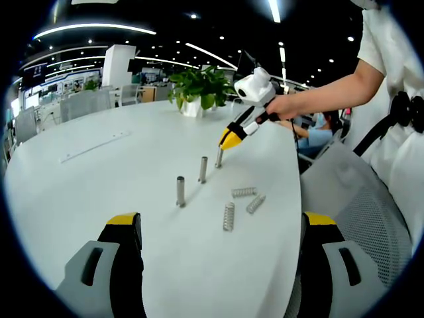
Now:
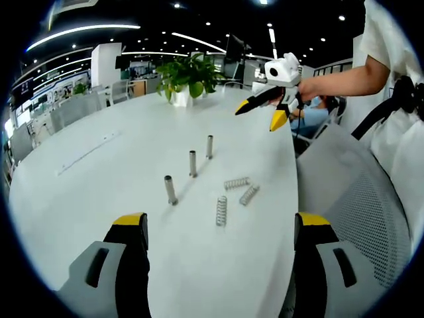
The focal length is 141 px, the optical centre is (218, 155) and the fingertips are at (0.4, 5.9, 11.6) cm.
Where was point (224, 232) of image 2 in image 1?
[231, 236]
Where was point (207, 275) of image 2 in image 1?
[211, 277]
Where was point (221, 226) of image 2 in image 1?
[228, 231]
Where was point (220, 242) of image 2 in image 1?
[225, 245]
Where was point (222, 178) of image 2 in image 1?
[230, 186]
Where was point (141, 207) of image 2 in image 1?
[144, 206]
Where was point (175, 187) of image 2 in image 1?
[185, 189]
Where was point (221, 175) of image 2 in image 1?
[229, 184]
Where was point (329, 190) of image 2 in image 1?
[331, 203]
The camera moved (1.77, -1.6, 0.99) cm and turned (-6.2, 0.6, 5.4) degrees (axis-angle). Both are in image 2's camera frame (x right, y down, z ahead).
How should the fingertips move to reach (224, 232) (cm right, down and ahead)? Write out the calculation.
In image 1: (231, 236)
Lens distortion: too large to triangulate
Estimated depth ≈ 18.8 cm
Right of the camera ≈ 1.0 cm
Down from the camera ≈ 11.5 cm
From the fingertips = (right, down, depth) - fingertips = (1.0, 11.5, 18.8) - (0.4, 5.9, 11.6) = (0.6, 5.6, 7.2) cm
Between the fingers? no
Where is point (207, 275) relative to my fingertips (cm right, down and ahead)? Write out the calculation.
In image 1: (211, 277)
Lens distortion: too large to triangulate
Estimated depth ≈ 12.9 cm
Right of the camera ≈ -1.3 cm
Down from the camera ≈ 15.3 cm
From the fingertips = (right, down, depth) - fingertips = (-1.3, 15.3, 12.9) - (0.4, 5.9, 11.6) = (-1.7, 9.4, 1.3) cm
Between the fingers? no
